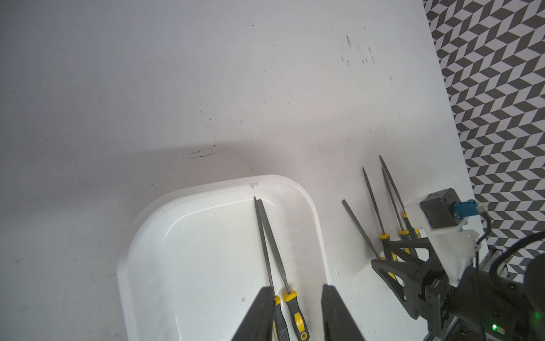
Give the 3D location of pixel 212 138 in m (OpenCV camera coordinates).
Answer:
(-0.090, -0.047, 0.243)

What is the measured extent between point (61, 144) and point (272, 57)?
0.270 metres

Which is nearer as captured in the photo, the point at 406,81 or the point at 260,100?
the point at 260,100

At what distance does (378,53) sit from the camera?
418 mm

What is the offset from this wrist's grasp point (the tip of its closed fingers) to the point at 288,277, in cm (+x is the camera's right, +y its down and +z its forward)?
(0.7, 7.7, 16.5)

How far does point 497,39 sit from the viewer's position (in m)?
0.457

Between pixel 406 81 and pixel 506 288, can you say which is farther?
pixel 406 81

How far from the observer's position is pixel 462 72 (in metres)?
0.522

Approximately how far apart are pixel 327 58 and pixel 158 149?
31.3 centimetres

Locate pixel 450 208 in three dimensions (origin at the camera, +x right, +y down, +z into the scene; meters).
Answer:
(0.172, 0.029, 0.196)

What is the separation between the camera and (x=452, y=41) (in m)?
0.523

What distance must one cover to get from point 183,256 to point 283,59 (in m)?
0.299

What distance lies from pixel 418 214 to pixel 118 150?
0.334m

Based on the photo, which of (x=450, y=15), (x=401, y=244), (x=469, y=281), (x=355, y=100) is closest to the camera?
(x=469, y=281)

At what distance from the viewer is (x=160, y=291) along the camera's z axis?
7.74 inches

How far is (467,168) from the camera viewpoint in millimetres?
542

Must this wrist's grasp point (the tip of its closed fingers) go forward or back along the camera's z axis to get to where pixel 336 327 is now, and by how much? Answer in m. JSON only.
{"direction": "back", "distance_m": 0.032}

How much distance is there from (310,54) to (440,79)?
17.72 inches

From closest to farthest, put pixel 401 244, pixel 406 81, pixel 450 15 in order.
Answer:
pixel 401 244, pixel 406 81, pixel 450 15

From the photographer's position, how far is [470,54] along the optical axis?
0.502m

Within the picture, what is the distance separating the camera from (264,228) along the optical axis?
0.254 m

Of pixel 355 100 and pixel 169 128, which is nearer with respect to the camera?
pixel 169 128

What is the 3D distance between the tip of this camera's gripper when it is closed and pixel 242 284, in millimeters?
164

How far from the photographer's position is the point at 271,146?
27.7 centimetres

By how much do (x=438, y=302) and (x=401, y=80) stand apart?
0.429 meters

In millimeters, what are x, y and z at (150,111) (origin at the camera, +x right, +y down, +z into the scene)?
(-152, -71, 218)

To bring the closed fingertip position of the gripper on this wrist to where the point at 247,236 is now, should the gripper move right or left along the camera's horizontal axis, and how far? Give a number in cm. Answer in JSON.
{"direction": "left", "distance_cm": 4.5}
